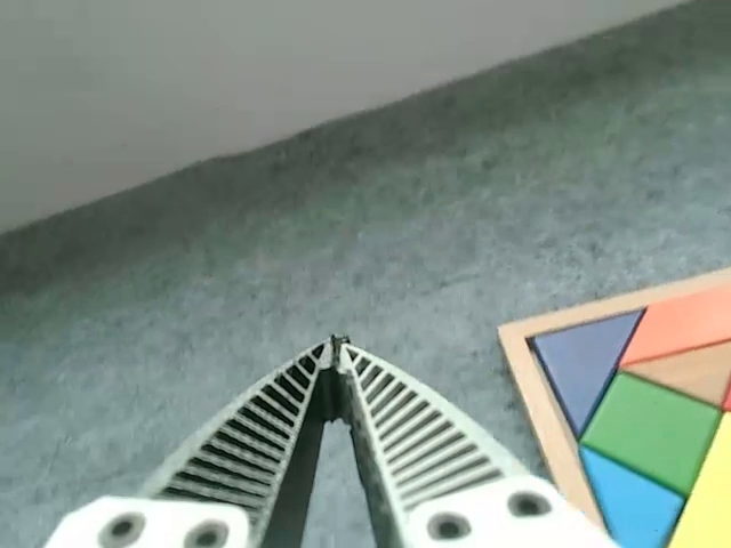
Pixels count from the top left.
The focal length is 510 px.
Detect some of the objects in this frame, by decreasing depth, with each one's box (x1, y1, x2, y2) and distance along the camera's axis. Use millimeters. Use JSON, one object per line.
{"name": "blue puzzle piece", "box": [532, 311, 644, 438], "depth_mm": 207}
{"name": "orange puzzle piece", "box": [620, 284, 731, 368], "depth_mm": 204}
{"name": "wooden tangram puzzle", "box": [499, 269, 731, 548], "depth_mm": 190}
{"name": "green puzzle piece", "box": [581, 373, 721, 495], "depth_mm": 177}
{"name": "blue puzzle piece", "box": [579, 446, 684, 548], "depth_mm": 165}
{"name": "yellow puzzle piece", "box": [669, 413, 731, 548], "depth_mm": 157}

